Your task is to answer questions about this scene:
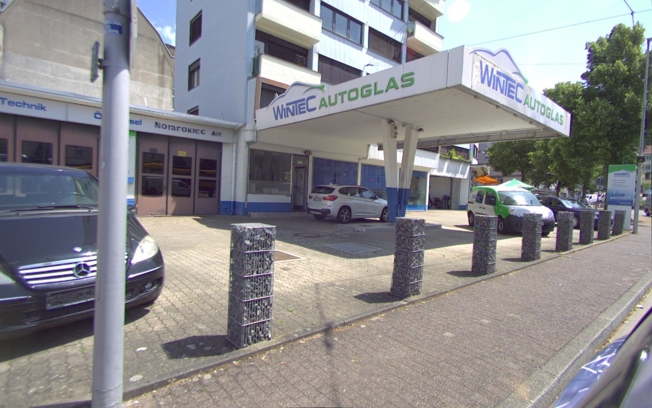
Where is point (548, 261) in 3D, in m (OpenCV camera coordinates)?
(4.81, 1.26, 7.13)

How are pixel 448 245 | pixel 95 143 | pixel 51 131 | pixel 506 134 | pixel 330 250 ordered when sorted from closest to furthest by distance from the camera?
pixel 330 250 < pixel 448 245 < pixel 51 131 < pixel 95 143 < pixel 506 134

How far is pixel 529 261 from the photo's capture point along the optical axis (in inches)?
272

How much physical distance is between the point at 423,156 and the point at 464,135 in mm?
7618

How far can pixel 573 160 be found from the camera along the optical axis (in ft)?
83.0

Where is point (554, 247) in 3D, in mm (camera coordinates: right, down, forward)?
(6417, 1251, 9295)

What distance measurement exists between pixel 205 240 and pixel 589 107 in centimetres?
2740

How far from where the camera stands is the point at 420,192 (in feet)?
81.3

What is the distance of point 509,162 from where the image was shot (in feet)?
154

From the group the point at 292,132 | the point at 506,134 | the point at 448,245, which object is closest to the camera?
the point at 448,245

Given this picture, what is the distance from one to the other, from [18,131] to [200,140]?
5884 mm

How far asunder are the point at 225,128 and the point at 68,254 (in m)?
12.8

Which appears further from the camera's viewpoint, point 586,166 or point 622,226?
point 586,166

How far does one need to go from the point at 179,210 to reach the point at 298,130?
633 centimetres

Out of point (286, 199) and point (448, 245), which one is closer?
point (448, 245)

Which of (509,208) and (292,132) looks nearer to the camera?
(509,208)

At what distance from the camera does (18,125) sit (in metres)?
10.8

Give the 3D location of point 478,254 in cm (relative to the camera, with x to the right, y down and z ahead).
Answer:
(281, 94, 604)

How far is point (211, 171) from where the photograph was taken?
17.0 metres

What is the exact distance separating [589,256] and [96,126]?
15597mm

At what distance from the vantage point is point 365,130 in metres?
15.2

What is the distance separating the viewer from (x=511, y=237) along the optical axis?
439 inches

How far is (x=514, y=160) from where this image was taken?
47.0m
